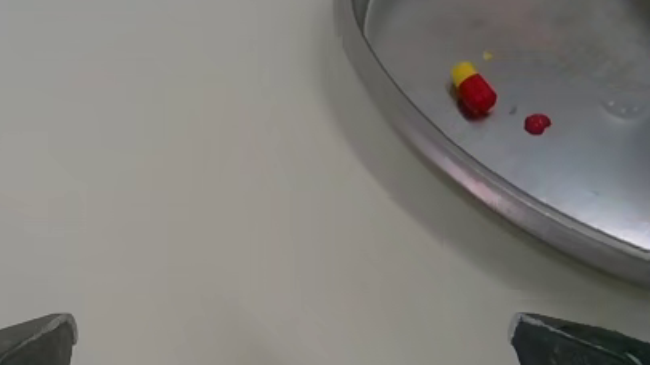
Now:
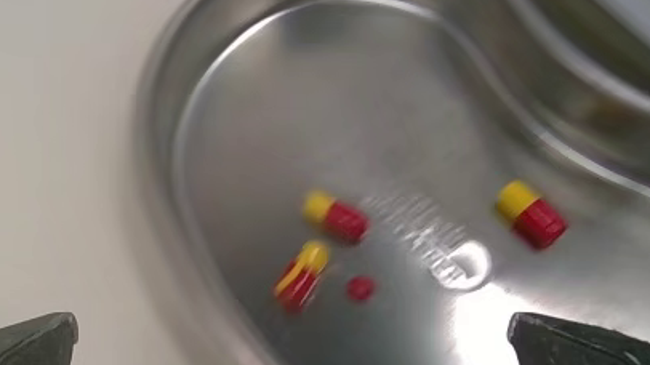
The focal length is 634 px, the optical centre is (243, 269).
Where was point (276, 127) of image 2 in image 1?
[450, 7]
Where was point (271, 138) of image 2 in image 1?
[446, 16]
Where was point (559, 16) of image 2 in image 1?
out of view
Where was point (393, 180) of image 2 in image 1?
[559, 39]
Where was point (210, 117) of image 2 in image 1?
[392, 4]
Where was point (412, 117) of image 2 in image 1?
out of view
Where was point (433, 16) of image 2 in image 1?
out of view
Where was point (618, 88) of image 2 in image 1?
out of view
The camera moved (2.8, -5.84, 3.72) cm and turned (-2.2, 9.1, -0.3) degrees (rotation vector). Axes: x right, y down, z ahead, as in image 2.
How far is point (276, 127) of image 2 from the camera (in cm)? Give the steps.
Match in image 1: (450, 7)
Lens distortion: small
With the camera's turn undone = (450, 7) rotated by (2.2, -9.1, 0.3) degrees = (347, -11)
Parallax in y = -11 - 127 = -138 px
Pixels from centre = -11 - 269 = -280 px
Depth = (focal length * move down - pixels from centre * move ahead) / parallax = (634 * (-5.84) - (-280) * 3.72) / (-138) = (-3702.56 - (-1041.6)) / (-138) = -2660.96 / (-138) = 19.3 cm
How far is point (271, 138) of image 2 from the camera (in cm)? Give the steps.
Match in image 1: (446, 16)
Lens distortion: small
With the camera's turn undone = (446, 16) rotated by (2.2, -9.1, 0.3) degrees = (343, -2)
Parallax in y = -2 - 138 = -140 px
Pixels from centre = -2 - 269 = -271 px
Depth = (focal length * move down - pixels from centre * move ahead) / parallax = (634 * (-5.84) - (-271) * 3.72) / (-140) = (-3702.56 - (-1008.12)) / (-140) = -2694.44 / (-140) = 19.2 cm
